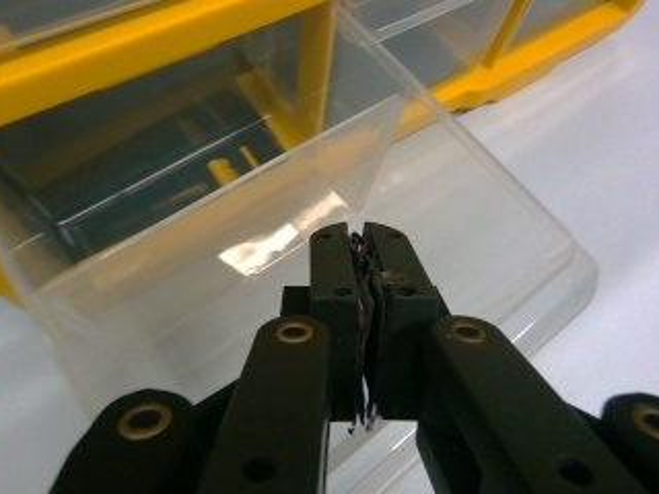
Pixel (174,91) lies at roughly 0.211 metres from the camera.
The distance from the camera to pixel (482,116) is 0.272 metres.
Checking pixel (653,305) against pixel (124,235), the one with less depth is pixel (124,235).
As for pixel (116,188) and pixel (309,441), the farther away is pixel (116,188).
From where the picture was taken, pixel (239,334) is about 0.197 metres away.
